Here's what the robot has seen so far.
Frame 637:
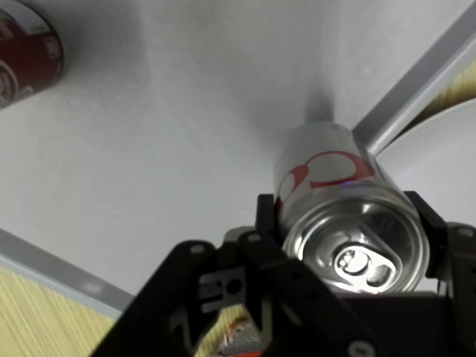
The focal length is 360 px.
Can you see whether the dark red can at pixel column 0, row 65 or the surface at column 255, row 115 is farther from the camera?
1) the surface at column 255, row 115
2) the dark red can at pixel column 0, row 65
1) the surface at column 255, row 115
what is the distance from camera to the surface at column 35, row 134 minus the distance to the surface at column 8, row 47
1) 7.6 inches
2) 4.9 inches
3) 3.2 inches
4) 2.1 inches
3) 3.2 inches
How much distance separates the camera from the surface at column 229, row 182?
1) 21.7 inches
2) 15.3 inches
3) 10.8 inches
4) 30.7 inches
3) 10.8 inches
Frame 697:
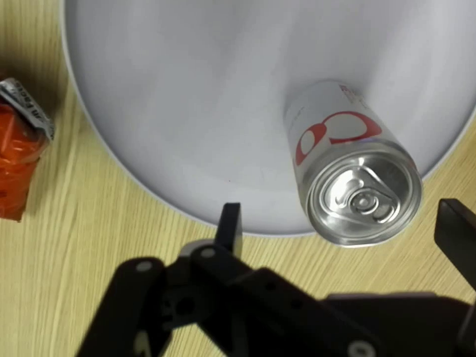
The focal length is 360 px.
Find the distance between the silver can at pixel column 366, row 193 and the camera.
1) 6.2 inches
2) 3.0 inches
1) 6.2 inches
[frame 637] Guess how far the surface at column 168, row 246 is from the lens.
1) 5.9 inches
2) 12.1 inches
2) 12.1 inches
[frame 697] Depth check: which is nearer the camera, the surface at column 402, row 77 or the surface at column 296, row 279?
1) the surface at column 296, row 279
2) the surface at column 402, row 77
2) the surface at column 402, row 77
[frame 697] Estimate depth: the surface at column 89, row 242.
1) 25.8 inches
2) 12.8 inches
2) 12.8 inches
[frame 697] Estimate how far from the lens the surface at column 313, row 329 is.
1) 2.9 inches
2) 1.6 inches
1) 2.9 inches
